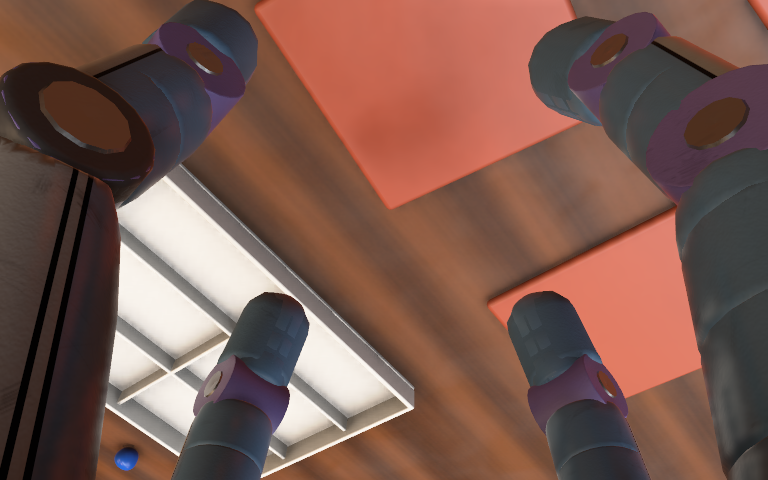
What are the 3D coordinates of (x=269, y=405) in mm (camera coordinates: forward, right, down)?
(180, -32, 46)

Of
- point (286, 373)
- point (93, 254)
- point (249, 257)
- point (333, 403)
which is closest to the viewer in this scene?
point (93, 254)

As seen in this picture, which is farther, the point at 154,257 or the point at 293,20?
the point at 154,257

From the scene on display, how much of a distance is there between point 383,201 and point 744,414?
24.7 cm

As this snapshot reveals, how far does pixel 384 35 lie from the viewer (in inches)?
10.13

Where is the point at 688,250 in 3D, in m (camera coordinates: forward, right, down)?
(0.081, 0.038, 0.001)

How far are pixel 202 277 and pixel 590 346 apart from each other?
0.218m

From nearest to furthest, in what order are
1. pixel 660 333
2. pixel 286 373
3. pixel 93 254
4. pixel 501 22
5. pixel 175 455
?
pixel 93 254
pixel 286 373
pixel 501 22
pixel 660 333
pixel 175 455

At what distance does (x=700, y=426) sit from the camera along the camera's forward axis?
400mm

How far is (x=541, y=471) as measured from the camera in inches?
17.04

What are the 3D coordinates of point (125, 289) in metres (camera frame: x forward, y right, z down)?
(0.345, -0.138, 0.026)

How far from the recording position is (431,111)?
27.6 cm

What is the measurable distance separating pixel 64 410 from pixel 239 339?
128 mm

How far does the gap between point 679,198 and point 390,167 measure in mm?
208

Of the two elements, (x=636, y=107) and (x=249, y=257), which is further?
(x=249, y=257)

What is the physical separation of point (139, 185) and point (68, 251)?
3.1cm

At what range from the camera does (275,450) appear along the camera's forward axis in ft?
1.340

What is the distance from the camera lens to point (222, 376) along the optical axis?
0.181 metres

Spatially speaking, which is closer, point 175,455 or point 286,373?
point 286,373

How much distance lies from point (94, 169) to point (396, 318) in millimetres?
279

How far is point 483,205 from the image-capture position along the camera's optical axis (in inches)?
12.21

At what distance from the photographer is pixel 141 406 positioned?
400 mm

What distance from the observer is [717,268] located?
7.3 cm
